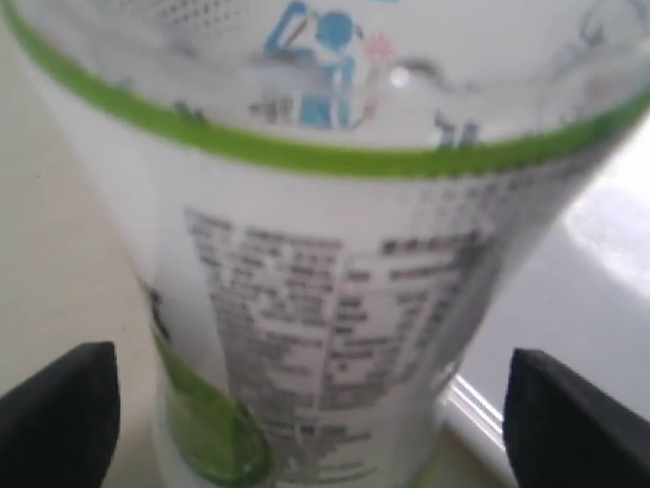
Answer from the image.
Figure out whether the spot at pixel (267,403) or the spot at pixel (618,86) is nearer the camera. The spot at pixel (267,403).
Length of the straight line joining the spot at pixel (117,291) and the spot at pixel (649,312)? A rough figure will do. About 185 mm.
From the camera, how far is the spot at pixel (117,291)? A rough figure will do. About 198 mm.
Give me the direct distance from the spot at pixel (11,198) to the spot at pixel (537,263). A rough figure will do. About 199 mm.
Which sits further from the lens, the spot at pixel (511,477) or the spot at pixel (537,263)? The spot at pixel (537,263).
